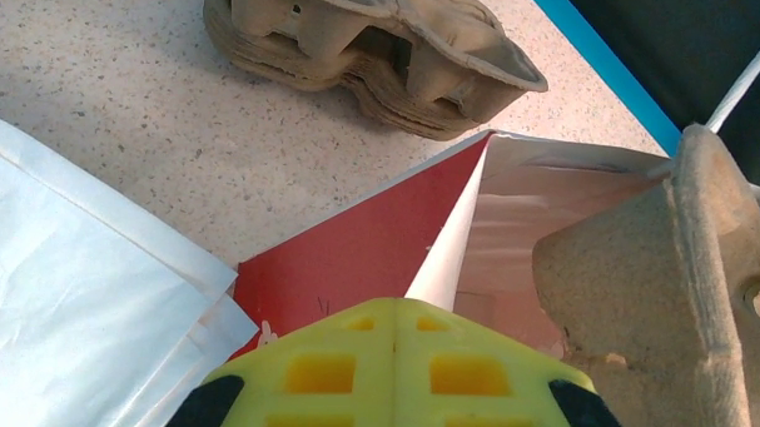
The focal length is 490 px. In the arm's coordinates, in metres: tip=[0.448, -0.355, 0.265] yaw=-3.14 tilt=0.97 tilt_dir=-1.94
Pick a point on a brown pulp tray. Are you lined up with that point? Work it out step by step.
Brown pulp tray: pixel (303, 11)
Going straight down, the gripper lands at: (227, 340)
Gap right in the picture ≈ 0.007 m
Gap up in the picture ≈ 0.163 m
Picture right, in the arm's axes = (cos(yaw), sin(yaw)) = (cos(-3.14), sin(-3.14)) = (-1.000, -0.002)
Picture up, in the arm's axes = (-sin(yaw), cos(yaw)) = (0.002, -1.000)
Move = gap right × picture right + gap up × picture up = 0.007 × (-1.000, -0.002) + 0.163 × (0.002, -1.000) = (-0.007, -0.163) m
Target = tip + move = (0.448, -0.355) + (-0.007, -0.163) = (0.441, -0.518) m
Length of the move = √((-0.007)² + (-0.163)²) = 0.163 m
Lined up (within 0.02 m)? 0.163 ≥ 0.02, so no
